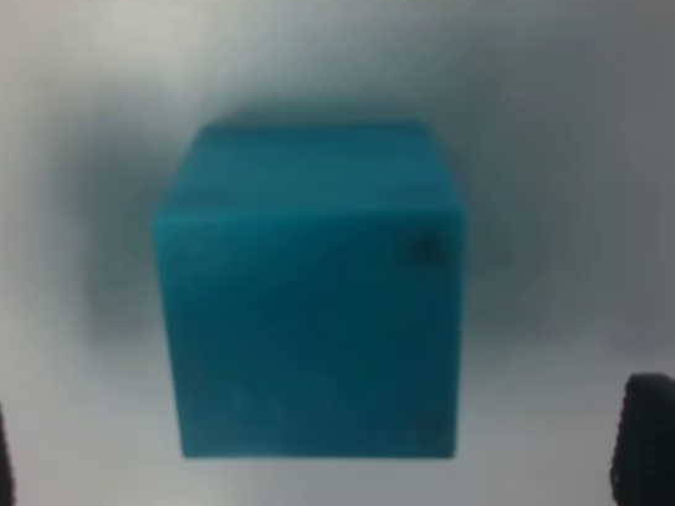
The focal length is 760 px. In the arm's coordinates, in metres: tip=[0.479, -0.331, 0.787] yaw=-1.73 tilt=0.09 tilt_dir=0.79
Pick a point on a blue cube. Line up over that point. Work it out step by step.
Blue cube: at (308, 294)
Going straight down, the gripper lands at: (295, 420)
Error right in the picture ≈ 0.001 m
Error up in the picture ≈ 0.029 m
Picture right, in the arm's axes = (cos(yaw), sin(yaw)) = (cos(-1.73), sin(-1.73)) = (-0.159, -0.987)
Picture up, in the arm's axes = (-sin(yaw), cos(yaw)) = (0.987, -0.159)
Move = error right * picture right + error up * picture up = 0.001 * (-0.159, -0.987) + 0.029 * (0.987, -0.159) = (0.028, -0.006) m
Target = tip + move = (0.479, -0.331) + (0.028, -0.006) = (0.507, -0.337) m
Distance to move = sqrt(0.028^2 + (-0.006)^2) = 0.029 m
Already lined up (within 0.02 m)? 0.029 >= 0.02, so no
